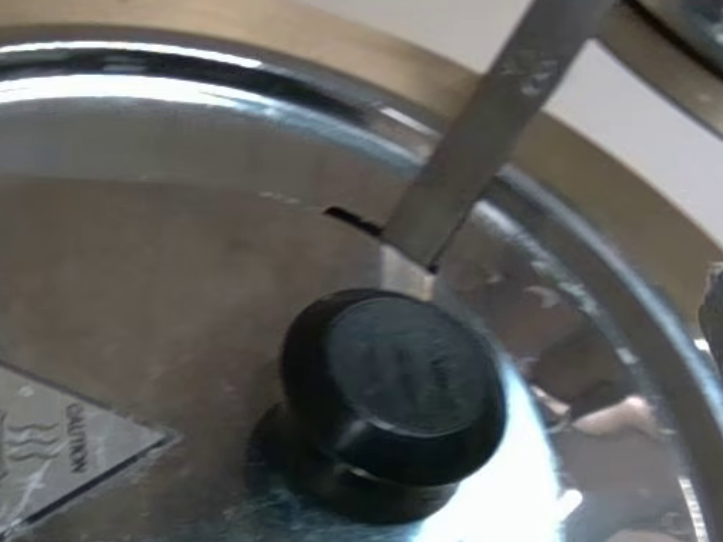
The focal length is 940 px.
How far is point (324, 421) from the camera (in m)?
0.174
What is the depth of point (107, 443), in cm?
18.4
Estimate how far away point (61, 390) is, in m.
0.189
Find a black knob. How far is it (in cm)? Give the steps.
Location: (395, 406)
Opposite edges: (383, 521), (398, 293)
Size in the image = sqrt((398 - 383)^2 + (521 - 293)^2) = 228 px
Physical size: about 4.6 cm
Depth = focal length * physical size / size in the image = 940 * 4.6 / 228 = 19.0 cm
